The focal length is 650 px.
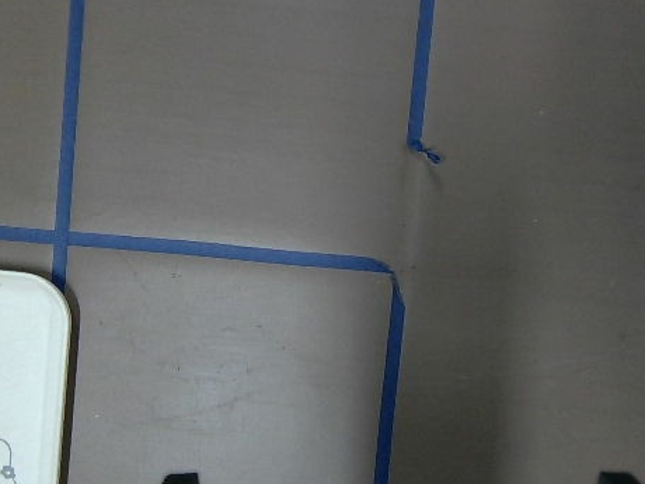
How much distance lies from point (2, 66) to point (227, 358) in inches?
10.07

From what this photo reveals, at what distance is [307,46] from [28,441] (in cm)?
34.1

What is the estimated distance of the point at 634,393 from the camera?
449 mm

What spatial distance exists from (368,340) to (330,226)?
8.4 centimetres

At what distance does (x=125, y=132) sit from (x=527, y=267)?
29.6 centimetres

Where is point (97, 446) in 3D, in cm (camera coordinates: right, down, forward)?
(-16.0, 14.6, 47.0)

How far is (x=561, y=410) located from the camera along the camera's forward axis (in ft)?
1.484

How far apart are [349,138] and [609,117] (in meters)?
0.180

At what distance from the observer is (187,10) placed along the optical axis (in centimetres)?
45.5

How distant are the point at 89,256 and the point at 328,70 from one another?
0.212 m

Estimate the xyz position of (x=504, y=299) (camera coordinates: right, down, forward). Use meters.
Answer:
(0.128, 0.040, 0.451)

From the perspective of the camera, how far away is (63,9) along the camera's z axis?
18.07 inches

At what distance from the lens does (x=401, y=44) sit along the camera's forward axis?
0.448 meters

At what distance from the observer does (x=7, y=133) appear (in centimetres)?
46.4

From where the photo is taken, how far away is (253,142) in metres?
0.456

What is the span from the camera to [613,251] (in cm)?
44.6

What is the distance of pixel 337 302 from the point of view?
0.457 meters

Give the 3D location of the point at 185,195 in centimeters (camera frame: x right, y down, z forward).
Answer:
(-9.5, -3.2, 46.0)
